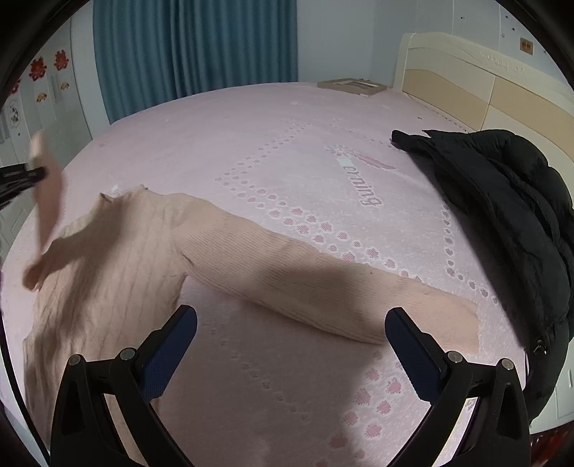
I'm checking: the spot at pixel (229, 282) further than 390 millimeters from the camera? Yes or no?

No

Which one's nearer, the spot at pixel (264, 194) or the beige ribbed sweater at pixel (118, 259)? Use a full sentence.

In this photo, of the spot at pixel (264, 194) and the beige ribbed sweater at pixel (118, 259), the one closer to the camera is the beige ribbed sweater at pixel (118, 259).

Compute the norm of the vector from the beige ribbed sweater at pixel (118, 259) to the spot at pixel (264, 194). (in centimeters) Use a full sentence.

The 3D distance between the beige ribbed sweater at pixel (118, 259) and the spot at pixel (264, 194) comes to 24.1 centimeters.

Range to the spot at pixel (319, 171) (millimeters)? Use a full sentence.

Looking through the camera, the spot at pixel (319, 171) is about 383 millimeters away.

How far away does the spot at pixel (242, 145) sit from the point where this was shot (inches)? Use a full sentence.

The z-distance from the camera to the spot at pixel (242, 145) is 18.0 inches.

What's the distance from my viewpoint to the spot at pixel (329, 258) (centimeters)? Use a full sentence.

In camera coordinates, the spot at pixel (329, 258) has a depth of 25.4 centimeters.

